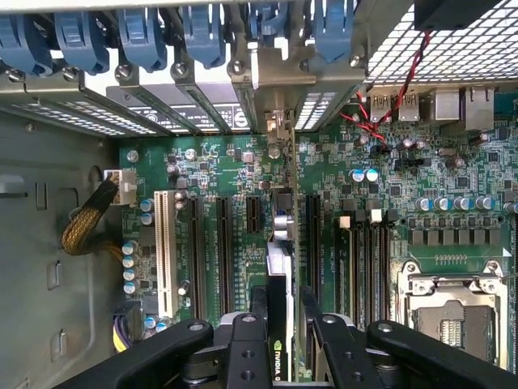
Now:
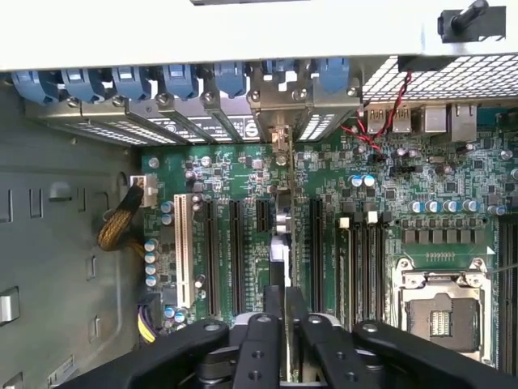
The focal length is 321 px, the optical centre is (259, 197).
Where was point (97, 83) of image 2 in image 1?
[41, 51]
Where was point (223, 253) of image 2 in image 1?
[210, 256]
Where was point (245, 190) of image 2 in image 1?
[234, 186]
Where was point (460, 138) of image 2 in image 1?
[476, 126]
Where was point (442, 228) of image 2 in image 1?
[453, 227]
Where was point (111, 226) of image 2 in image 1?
[75, 227]
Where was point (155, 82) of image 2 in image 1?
[115, 50]
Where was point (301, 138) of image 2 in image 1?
[296, 127]
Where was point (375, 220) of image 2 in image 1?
[379, 219]
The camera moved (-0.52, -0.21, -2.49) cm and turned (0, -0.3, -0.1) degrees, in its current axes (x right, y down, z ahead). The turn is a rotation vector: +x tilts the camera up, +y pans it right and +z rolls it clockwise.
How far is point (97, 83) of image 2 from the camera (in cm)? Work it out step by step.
Same point in image 1: (41, 51)
Lens distortion: small
Corrected for the turn = (41, 51) rotated by (0, 0.3, 0.1) degrees = (44, 51)
Shift in x = 44 − 97 = -53 px
Pixels from centre = 44 − 259 = -215 px
Depth = (focal length × move right − pixels from centre × move ahead) / shift = (321 × (-0.52) − (-215) × (-2.49)) / (-53) = (-166.92 − 535.35) / (-53) = -702.27 / (-53) = 13.3 cm
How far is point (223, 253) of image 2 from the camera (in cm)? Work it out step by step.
Same point in image 1: (210, 256)
Lens distortion: small
Corrected for the turn = (210, 256) rotated by (0, 0.3, 0.1) degrees = (212, 256)
Shift in x = 212 − 223 = -11 px
Pixels from centre = 212 − 259 = -47 px
Depth = (focal length × move right − pixels from centre × move ahead) / shift = (321 × (-0.52) − (-47) × (-2.49)) / (-11) = (-166.92 − 117.03) / (-11) = -283.95 / (-11) = 25.8 cm
